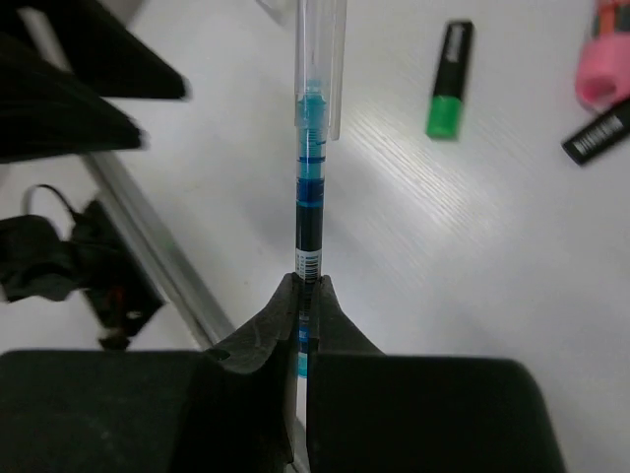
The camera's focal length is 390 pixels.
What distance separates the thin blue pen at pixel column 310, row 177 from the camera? 124 millimetres
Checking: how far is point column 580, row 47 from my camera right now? 309 millimetres
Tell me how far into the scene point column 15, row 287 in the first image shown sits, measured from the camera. 392 millimetres
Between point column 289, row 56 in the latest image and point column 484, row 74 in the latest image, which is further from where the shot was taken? point column 289, row 56 in the latest image
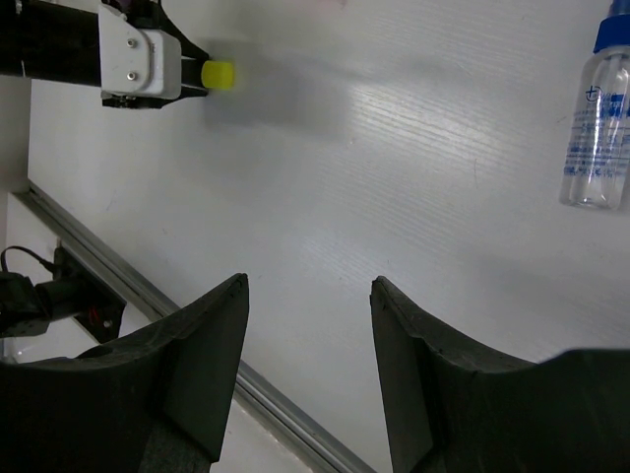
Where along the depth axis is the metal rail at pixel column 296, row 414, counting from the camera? 415 millimetres
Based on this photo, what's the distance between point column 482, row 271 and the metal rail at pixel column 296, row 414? 256 millimetres
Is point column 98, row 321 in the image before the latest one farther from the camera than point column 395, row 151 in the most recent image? yes
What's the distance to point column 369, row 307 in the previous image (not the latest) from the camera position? 371 millimetres
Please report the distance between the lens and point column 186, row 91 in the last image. 375 millimetres
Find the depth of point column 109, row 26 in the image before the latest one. 213 millimetres
